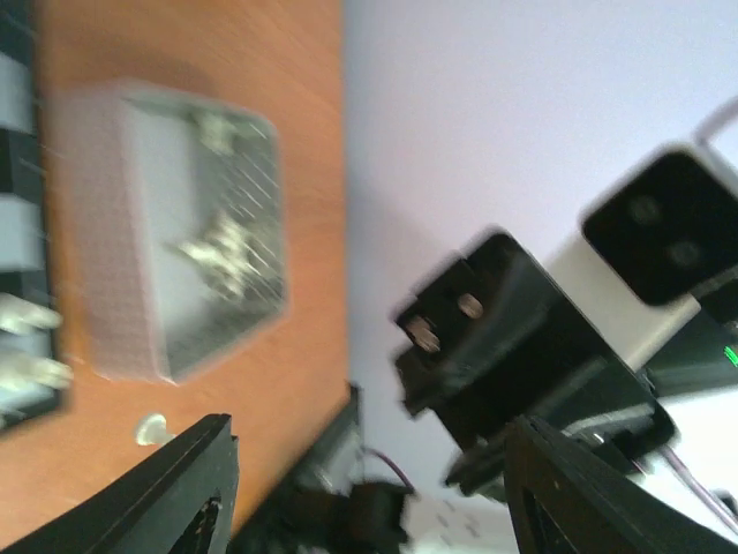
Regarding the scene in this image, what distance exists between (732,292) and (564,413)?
0.241 ft

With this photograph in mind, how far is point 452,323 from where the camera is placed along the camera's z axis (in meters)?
0.176

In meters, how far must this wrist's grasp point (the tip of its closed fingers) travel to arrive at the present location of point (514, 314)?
0.067

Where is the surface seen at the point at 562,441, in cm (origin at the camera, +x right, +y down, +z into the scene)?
(3.4, 2.8, 7.8)

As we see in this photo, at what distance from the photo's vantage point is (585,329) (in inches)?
6.22

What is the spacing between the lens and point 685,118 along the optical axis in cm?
64.2

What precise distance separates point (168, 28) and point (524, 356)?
0.337 m

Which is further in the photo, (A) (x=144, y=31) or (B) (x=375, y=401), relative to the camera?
(B) (x=375, y=401)

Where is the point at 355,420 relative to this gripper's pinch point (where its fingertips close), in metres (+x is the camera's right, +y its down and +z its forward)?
(-0.018, 0.213, 0.689)

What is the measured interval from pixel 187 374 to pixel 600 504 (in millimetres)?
268

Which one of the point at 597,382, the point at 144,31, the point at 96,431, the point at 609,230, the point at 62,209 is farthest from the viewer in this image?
the point at 144,31

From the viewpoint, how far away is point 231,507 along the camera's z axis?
0.319 ft

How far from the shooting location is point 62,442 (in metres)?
0.251

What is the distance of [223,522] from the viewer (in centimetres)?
9.2

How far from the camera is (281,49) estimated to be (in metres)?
0.508

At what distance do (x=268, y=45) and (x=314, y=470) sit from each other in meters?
0.520

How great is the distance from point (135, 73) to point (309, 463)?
48.4 cm

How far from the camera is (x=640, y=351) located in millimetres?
166

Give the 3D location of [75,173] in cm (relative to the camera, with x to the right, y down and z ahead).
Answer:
(-16.2, -5.9, 25.0)

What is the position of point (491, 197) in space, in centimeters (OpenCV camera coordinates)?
(20.3, -12.9, 72.3)

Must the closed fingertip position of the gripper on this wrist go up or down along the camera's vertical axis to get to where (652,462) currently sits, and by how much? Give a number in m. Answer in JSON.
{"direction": "down", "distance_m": 0.036}

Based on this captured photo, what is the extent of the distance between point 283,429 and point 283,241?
0.794 feet

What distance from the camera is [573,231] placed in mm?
696

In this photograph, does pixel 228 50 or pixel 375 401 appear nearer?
pixel 228 50

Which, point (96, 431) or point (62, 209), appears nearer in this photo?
point (62, 209)

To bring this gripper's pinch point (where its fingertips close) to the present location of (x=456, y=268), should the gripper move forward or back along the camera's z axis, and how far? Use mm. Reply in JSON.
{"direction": "forward", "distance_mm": 93}

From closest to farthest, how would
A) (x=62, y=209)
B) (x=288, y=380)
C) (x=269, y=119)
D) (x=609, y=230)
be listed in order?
(x=609, y=230), (x=62, y=209), (x=269, y=119), (x=288, y=380)
